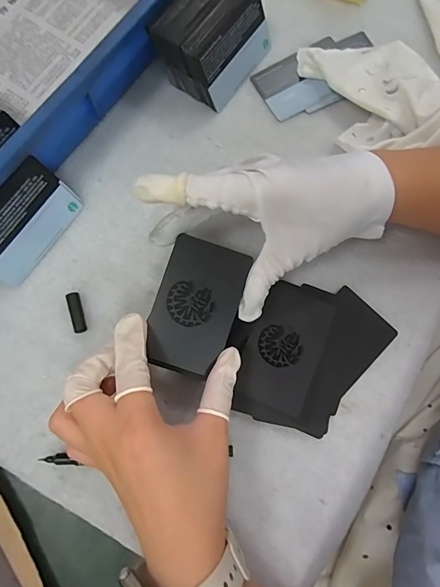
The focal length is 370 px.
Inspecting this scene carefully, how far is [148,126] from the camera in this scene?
321 millimetres

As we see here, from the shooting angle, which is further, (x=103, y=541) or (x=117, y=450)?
(x=103, y=541)

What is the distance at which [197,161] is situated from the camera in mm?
315

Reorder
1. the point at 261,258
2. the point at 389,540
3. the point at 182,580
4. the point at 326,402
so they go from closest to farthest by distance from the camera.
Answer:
the point at 182,580 < the point at 261,258 < the point at 326,402 < the point at 389,540

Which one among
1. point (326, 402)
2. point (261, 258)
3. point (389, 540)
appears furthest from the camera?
point (389, 540)

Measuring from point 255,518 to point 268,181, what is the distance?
22.4cm

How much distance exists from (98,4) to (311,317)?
0.346 m

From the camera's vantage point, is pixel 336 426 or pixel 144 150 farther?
pixel 144 150

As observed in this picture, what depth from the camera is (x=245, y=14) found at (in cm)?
29.8

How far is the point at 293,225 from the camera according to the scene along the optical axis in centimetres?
23.0

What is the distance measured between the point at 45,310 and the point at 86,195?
0.100m

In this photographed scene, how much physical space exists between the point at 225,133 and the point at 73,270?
0.566ft

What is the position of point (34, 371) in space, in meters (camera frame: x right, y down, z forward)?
(-0.139, 0.059, 0.280)

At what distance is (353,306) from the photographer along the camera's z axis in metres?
0.285

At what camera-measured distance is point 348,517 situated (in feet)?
0.866

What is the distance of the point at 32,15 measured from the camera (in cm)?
34.0

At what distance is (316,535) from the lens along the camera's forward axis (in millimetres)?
258

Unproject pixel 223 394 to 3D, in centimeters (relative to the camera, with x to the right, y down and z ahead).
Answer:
(0.2, 6.2, 23.2)

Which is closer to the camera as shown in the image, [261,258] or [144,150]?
[261,258]

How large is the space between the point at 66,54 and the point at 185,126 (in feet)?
0.425

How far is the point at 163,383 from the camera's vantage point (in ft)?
0.932

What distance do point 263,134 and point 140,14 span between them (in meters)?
0.129

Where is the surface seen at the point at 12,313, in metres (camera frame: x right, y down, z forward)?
(-0.163, 0.015, 0.291)
